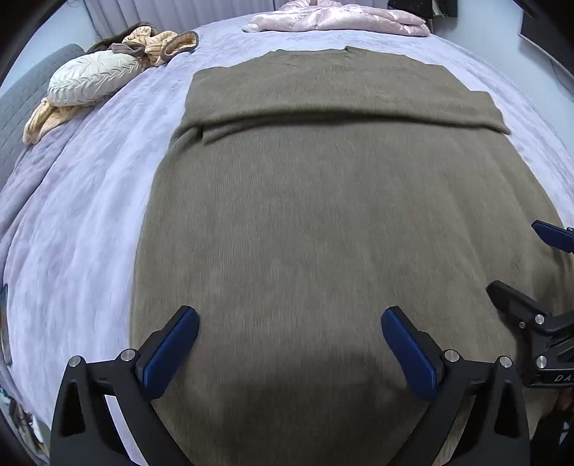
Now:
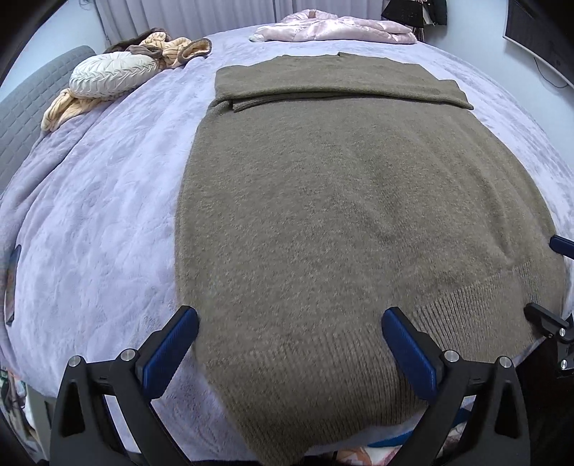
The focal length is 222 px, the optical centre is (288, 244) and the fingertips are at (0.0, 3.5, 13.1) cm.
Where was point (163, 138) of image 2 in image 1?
[118, 187]
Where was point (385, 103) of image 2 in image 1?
[414, 133]
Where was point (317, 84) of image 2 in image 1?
[321, 98]
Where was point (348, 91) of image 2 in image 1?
[363, 113]
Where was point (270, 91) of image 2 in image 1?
[252, 114]
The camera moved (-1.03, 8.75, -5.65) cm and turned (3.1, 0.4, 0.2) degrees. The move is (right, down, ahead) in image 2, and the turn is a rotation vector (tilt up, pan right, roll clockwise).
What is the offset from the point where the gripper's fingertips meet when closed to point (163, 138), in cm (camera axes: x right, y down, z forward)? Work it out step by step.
In image 1: (118, 187)
Lens distortion: too large to triangulate
Estimated depth ≈ 22.3 cm
Right of the camera ≈ -15.7 cm
Down from the camera ≈ -13.3 cm
From the fingertips = (right, down, depth) - fingertips = (-15.7, -13.3, 22.3) - (0.0, 3.5, 13.1) = (-15.7, -16.8, 9.2) cm
Between the fingers? no
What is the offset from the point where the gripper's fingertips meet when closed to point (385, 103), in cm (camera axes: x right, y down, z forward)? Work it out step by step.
In image 1: (414, 133)
Lens distortion: too large to triangulate
Estimated depth ≈ 22.0 cm
Right of the camera ≈ 12.3 cm
Down from the camera ≈ -17.8 cm
From the fingertips = (right, down, depth) - fingertips = (12.3, -17.8, 22.0) - (0.0, 3.5, 13.1) = (12.3, -21.3, 8.9) cm
Between the fingers? no
